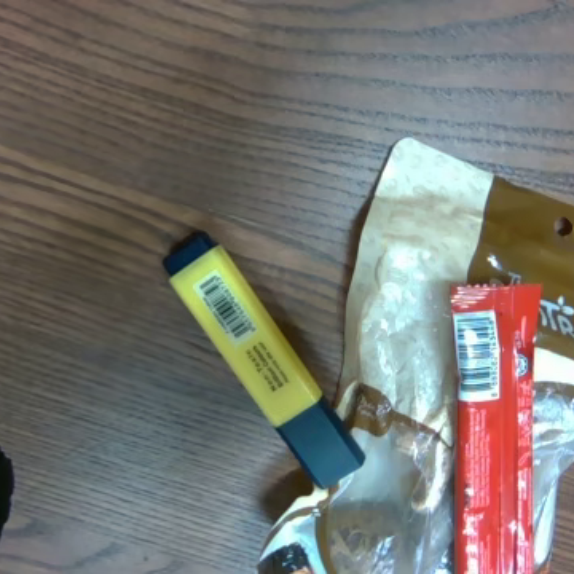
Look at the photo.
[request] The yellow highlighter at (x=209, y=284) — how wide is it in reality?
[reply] Around 0.9 inches across.
